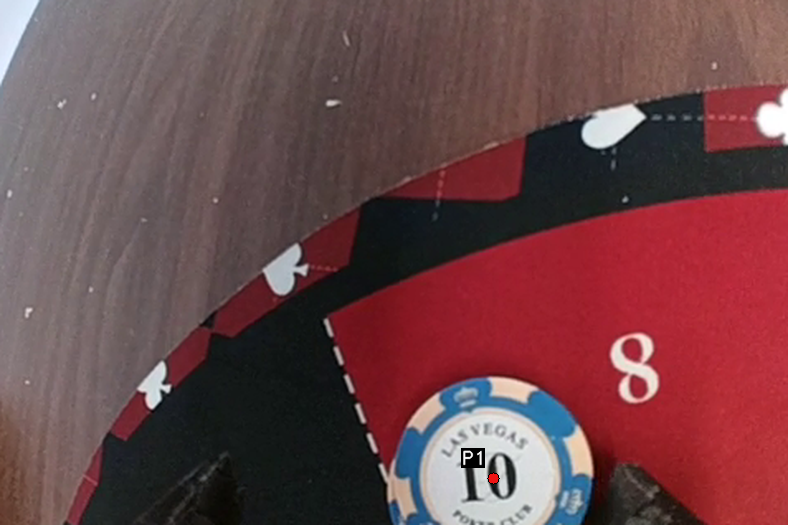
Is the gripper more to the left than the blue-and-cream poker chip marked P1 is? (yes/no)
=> yes
